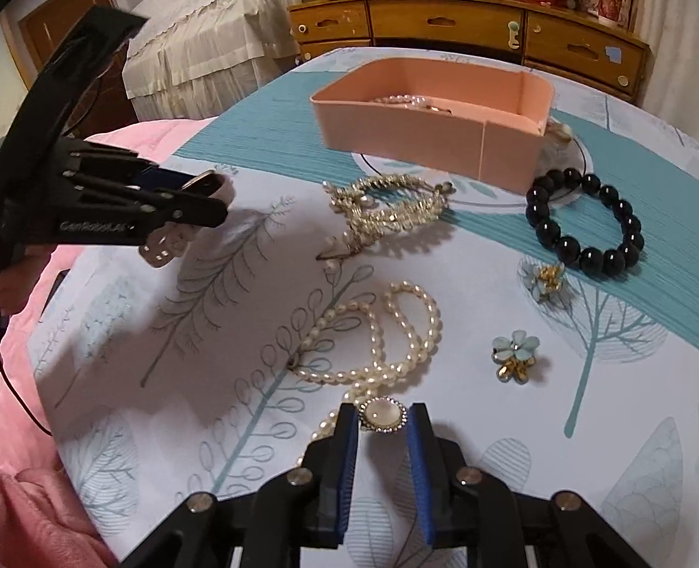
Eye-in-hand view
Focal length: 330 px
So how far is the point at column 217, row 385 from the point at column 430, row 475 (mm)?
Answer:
124
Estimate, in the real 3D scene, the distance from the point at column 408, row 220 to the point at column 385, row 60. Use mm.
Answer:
219
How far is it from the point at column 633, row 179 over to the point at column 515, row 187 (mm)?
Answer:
129
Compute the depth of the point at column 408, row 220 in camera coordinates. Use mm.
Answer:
175
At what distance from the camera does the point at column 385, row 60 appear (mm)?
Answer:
278
